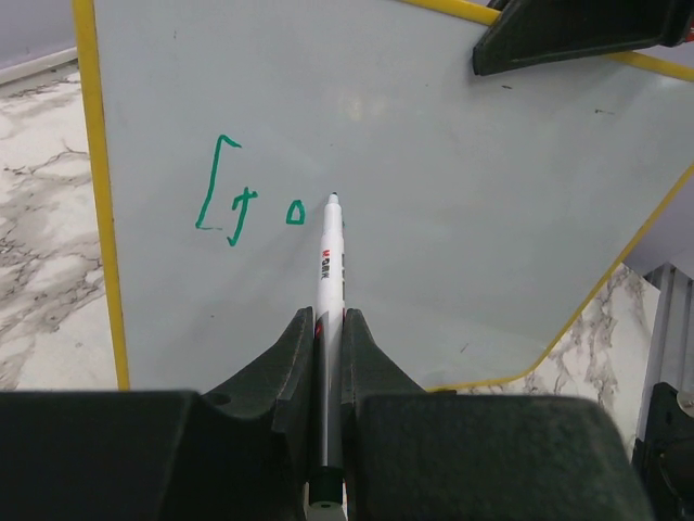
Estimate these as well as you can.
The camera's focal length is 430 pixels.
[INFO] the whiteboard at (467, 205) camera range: 24 cm
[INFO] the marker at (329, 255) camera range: 16 cm
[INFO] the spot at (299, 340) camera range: 11 cm
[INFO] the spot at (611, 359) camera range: 49 cm
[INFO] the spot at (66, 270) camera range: 34 cm
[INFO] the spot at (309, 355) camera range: 10 cm
